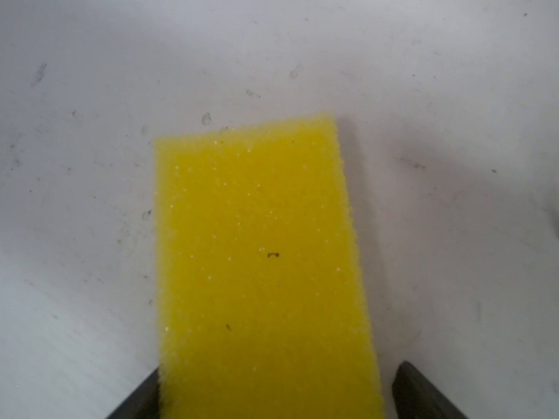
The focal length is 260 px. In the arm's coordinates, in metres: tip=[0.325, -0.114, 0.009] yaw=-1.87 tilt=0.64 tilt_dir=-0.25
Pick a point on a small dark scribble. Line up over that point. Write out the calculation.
Small dark scribble: at (41, 68)
Going straight down, the gripper lands at: (279, 370)
Gap right in the picture ≈ -0.117 m
Gap up in the picture ≈ 0.127 m
Picture right, in the arm's axes = (cos(yaw), sin(yaw)) = (cos(-1.87), sin(-1.87)) = (-0.295, -0.956)
Picture up, in the arm's axes = (-sin(yaw), cos(yaw)) = (0.956, -0.295)
Move = gap right × picture right + gap up × picture up = -0.117 × (-0.295, -0.956) + 0.127 × (0.956, -0.295) = (0.156, 0.074) m
Goal = tip + move = (0.325, -0.114) + (0.156, 0.074) = (0.481, -0.040) m
Distance to move = √(0.156² + 0.074²) = 0.173 m
Already lined up (within 0.02 m)? 0.173 ≥ 0.02, so no
